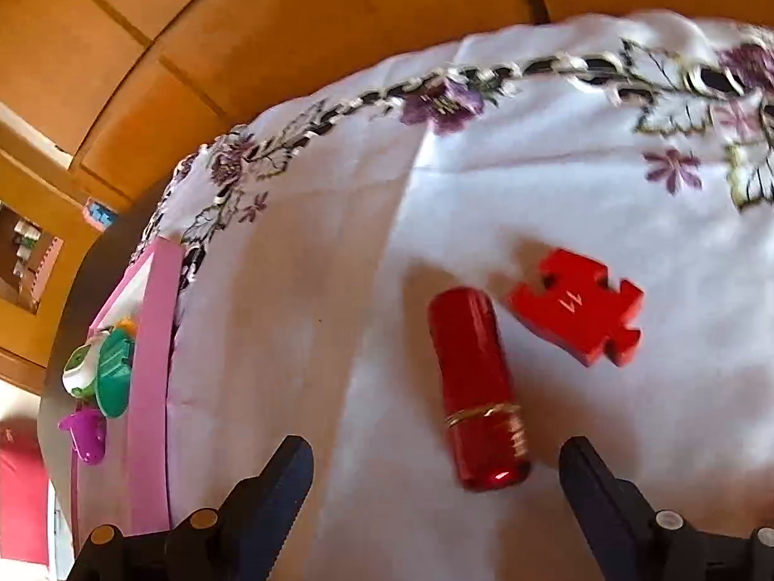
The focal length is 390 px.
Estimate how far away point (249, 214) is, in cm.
24.8
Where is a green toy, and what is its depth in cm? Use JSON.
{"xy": [107, 373], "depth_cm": 21.2}
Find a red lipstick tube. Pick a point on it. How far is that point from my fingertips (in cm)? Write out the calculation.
Where the fingertips would meet: at (438, 441), depth ≈ 12.9 cm
Red lipstick tube: at (478, 386), depth ≈ 12.2 cm
Forward = object depth − fingertip depth = 12.2 − 12.9 = -0.7 cm
Right of the fingertips ≈ 1.3 cm
Down from the fingertips ≈ -2.0 cm
Distance = √(forward² + right² + down²) = √((-0.7)² + 1.3² + (-2.0)²) = 2.5 cm
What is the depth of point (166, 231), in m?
0.34
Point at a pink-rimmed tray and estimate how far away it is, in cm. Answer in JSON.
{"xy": [151, 361], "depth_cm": 21.3}
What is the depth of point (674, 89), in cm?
14.7
